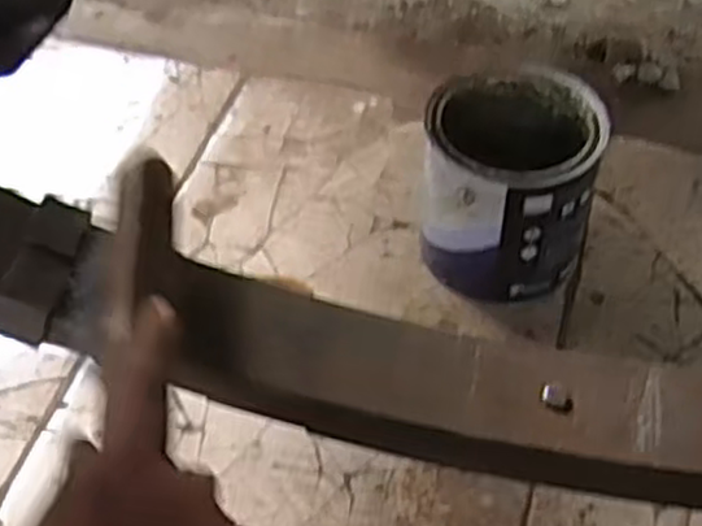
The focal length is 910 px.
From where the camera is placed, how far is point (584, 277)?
2.668ft

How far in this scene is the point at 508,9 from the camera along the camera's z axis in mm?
1036

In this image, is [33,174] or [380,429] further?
[33,174]

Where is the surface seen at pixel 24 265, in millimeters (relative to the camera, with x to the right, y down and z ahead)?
(-162, 2, 458)

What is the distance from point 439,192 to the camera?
74.0cm

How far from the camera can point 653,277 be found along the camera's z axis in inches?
31.77

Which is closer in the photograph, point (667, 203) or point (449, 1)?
point (667, 203)

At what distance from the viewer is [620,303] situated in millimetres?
794

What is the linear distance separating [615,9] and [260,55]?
396 millimetres

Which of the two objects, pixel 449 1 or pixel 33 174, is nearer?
pixel 33 174

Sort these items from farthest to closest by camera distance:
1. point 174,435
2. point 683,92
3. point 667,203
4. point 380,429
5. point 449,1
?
point 449,1 > point 683,92 > point 667,203 > point 174,435 > point 380,429

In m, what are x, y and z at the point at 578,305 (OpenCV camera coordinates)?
(0.200, 0.038, 0.794)

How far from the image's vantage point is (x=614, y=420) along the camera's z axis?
45.5cm

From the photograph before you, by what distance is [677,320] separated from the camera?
2.554ft

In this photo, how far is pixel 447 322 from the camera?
2.582 feet

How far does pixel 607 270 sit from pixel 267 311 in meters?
0.44

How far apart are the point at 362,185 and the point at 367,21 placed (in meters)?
0.24

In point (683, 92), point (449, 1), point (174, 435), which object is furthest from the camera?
point (449, 1)

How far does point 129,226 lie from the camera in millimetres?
442

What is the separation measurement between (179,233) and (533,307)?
337mm

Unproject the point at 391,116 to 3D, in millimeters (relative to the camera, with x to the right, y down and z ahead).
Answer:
(42, -152, 956)

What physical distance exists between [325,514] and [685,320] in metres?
0.35

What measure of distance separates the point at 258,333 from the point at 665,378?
0.21 m
